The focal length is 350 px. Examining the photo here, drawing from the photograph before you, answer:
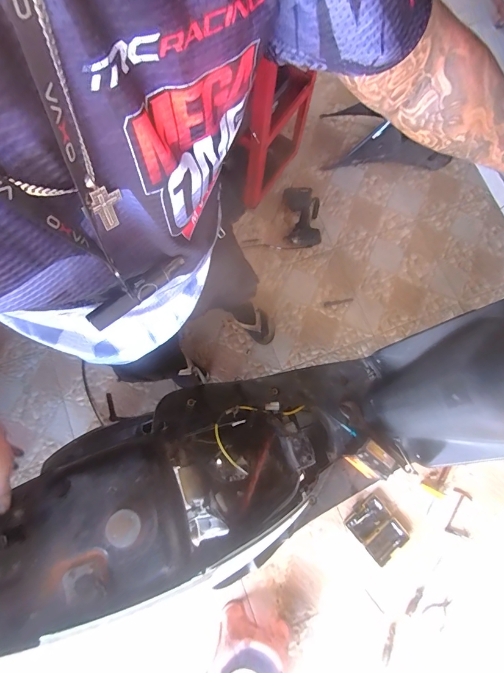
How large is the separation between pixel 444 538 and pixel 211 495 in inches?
36.70

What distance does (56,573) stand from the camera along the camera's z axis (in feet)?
1.811

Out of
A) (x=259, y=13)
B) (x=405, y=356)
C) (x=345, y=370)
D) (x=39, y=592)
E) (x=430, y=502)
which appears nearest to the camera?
(x=259, y=13)

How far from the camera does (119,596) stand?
555mm

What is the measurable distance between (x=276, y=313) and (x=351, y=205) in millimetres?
616

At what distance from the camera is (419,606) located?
3.967 feet

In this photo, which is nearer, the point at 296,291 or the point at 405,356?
the point at 405,356

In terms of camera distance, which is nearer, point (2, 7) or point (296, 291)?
point (2, 7)

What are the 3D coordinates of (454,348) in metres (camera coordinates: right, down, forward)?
(0.488, 0.029, 0.855)

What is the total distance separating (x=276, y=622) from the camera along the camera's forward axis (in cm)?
115.5

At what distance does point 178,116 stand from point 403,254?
142.5 cm

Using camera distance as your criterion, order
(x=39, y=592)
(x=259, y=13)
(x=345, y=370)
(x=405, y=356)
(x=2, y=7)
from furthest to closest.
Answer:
1. (x=345, y=370)
2. (x=405, y=356)
3. (x=39, y=592)
4. (x=259, y=13)
5. (x=2, y=7)

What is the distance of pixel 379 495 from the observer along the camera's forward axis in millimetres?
1278

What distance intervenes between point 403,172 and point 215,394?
1420 millimetres

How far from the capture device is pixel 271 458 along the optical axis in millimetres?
873

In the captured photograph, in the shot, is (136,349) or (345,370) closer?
(136,349)

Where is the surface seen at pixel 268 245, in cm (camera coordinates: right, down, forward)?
(6.8, -38.2, 148.5)

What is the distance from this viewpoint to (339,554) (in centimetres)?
124.4

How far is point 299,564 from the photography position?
4.028ft

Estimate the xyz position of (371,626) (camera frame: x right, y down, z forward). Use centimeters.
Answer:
(39.9, 97.0, 118.4)

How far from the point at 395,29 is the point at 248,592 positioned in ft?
4.759

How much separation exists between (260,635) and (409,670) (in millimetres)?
536

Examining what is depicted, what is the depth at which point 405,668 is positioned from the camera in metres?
1.158
